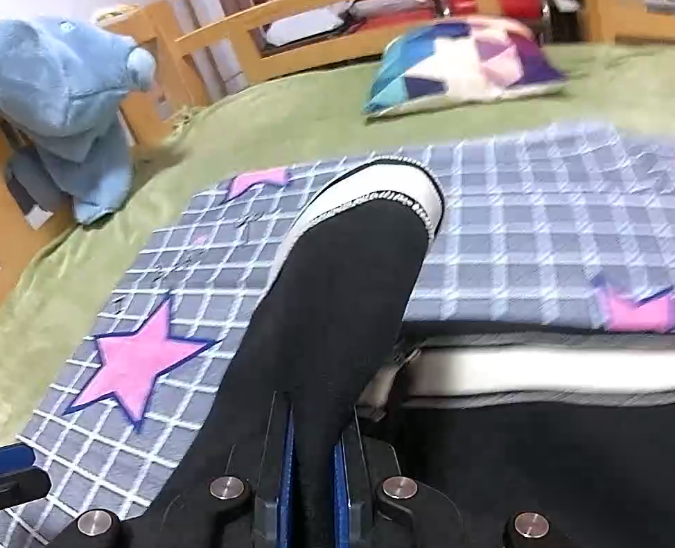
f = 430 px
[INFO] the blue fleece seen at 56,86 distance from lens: 58.9 cm
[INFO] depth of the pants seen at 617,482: 17.0 cm
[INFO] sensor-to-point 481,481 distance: 20.6 cm
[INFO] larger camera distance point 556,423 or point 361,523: point 556,423
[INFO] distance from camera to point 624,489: 16.5 cm
